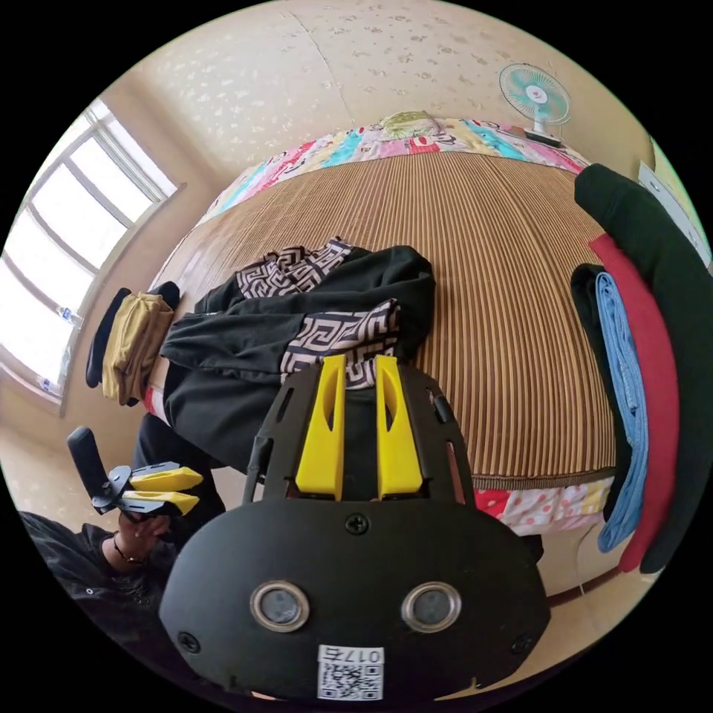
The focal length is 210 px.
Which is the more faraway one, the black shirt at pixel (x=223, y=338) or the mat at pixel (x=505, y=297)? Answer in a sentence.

Of the black shirt at pixel (x=223, y=338) and the mat at pixel (x=505, y=297), the more remote from the camera is the black shirt.

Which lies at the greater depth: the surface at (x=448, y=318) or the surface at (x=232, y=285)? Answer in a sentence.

In this photo, of the surface at (x=448, y=318) and the surface at (x=232, y=285), the more distant one is the surface at (x=232, y=285).

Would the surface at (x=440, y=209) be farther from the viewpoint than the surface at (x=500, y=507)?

Yes

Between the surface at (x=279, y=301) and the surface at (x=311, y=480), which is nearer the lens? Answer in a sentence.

In the comparison between the surface at (x=311, y=480) and the surface at (x=279, y=301), the closer to the camera is the surface at (x=311, y=480).

